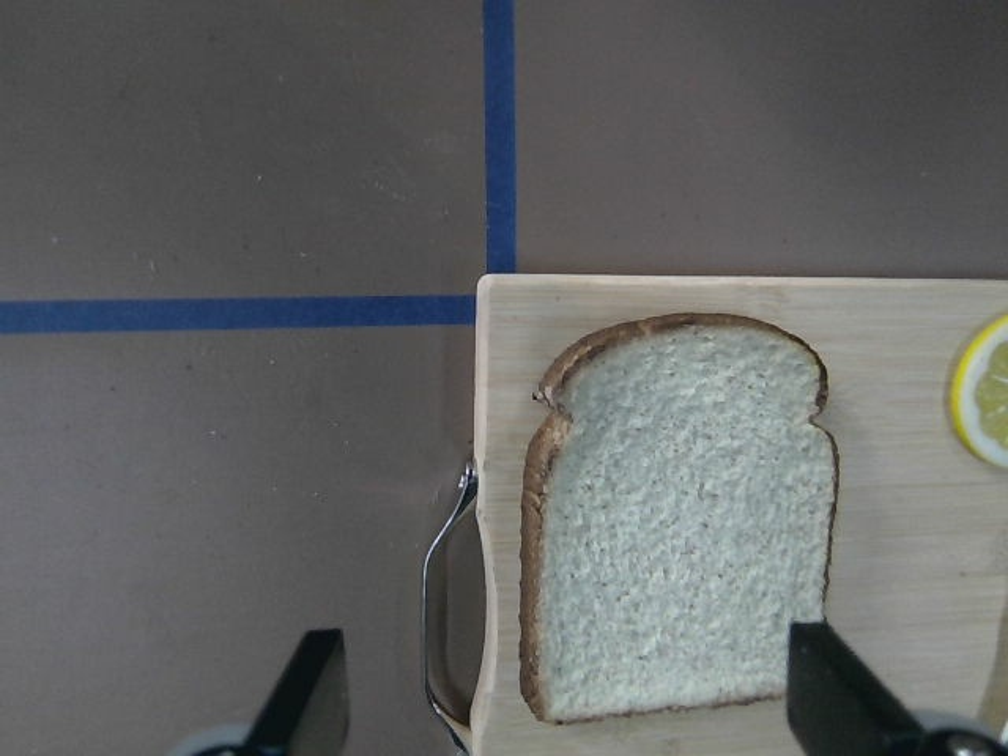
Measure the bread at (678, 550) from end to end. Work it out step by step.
Real span ≈ 13.7 cm
Edges: (676, 708), (682, 314)
Apparent span = √((682 − 676)² + (708 − 314)²) = 394 px
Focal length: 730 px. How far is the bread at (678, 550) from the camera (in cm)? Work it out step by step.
Depth = focal length × real span ÷ apparent span = 730 × 13.7 ÷ 394 = 25.4 cm
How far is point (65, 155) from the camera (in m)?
0.215
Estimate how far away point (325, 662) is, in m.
0.131
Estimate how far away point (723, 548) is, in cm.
24.5
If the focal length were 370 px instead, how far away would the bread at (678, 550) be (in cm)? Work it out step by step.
Depth = focal length × real span ÷ apparent span = 370 × 13.7 ÷ 394 = 12.9 cm
